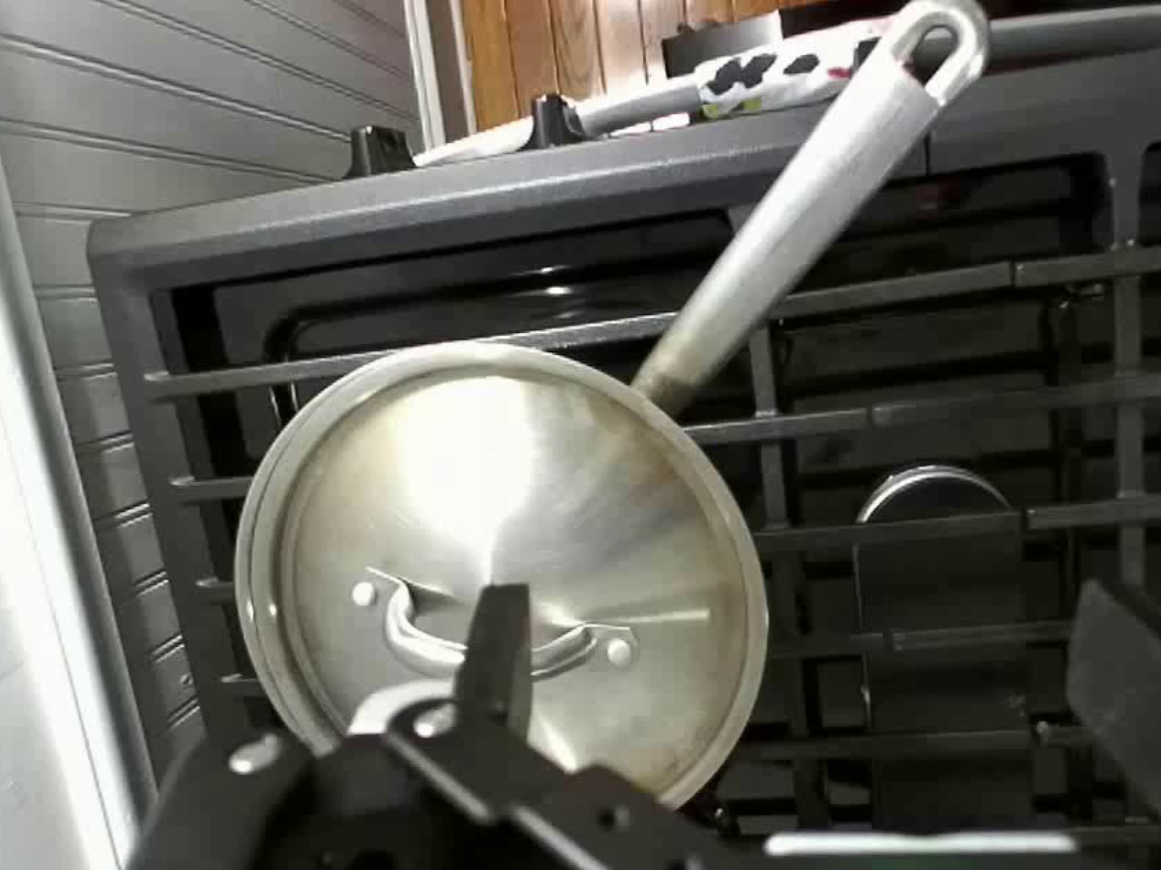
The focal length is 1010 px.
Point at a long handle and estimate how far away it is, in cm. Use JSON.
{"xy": [873, 125], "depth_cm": 30.0}
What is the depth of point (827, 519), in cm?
46.1
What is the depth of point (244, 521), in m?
0.371
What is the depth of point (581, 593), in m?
0.353
